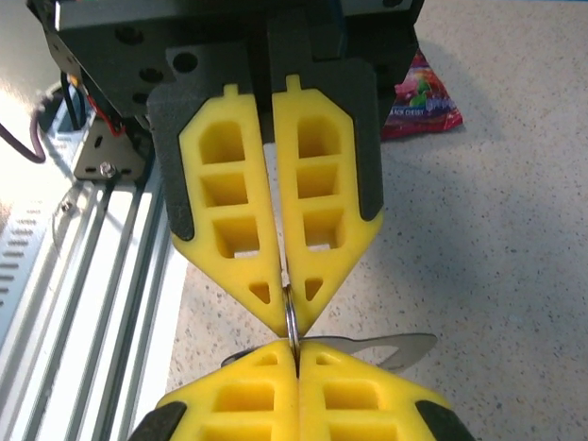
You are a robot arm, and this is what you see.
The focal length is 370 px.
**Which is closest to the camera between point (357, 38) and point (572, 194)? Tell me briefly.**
Point (357, 38) is closest.

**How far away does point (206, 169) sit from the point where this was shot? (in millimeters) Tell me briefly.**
I'd say 90 mm.

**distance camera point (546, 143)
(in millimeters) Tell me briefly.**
Estimated at 397 mm.

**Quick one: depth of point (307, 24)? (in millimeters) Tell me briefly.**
Maybe 92 mm.

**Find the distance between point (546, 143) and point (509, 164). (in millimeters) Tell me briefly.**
I'd say 58 mm.

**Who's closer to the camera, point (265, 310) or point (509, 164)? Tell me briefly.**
Closer: point (265, 310)

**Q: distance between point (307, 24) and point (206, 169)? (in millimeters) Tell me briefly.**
44 mm

